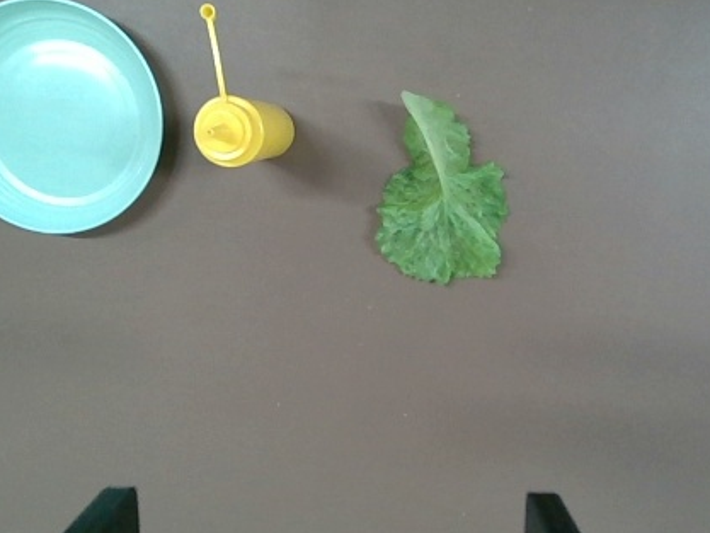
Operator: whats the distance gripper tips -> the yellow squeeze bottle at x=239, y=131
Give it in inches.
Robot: roughly 12.5 in
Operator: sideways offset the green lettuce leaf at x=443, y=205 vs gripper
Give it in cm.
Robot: Close to 6.7 cm to the right.
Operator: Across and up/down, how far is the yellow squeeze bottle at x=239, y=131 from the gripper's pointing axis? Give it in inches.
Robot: Move the gripper 3.2 in to the left and 4.6 in up.
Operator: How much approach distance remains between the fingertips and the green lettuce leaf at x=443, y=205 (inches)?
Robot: Still 16.3 in.
